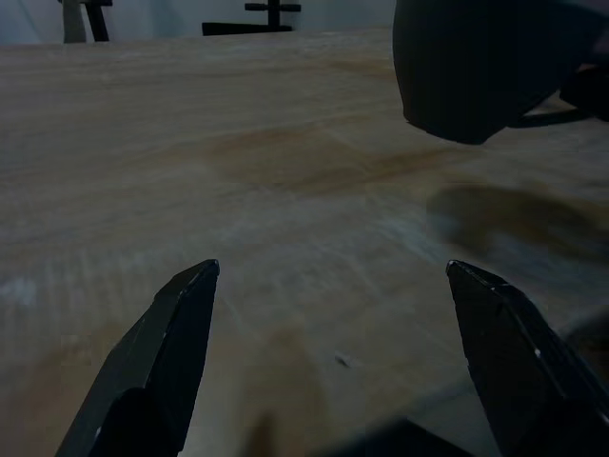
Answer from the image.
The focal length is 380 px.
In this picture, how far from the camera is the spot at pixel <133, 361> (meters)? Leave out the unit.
0.067
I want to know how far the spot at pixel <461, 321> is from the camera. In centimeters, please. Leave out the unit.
10.0
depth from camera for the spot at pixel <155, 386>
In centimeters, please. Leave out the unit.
6.5
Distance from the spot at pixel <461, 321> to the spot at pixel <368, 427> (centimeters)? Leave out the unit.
5.7
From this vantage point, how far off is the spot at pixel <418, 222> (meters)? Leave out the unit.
0.226
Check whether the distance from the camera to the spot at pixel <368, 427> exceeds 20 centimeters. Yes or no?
no
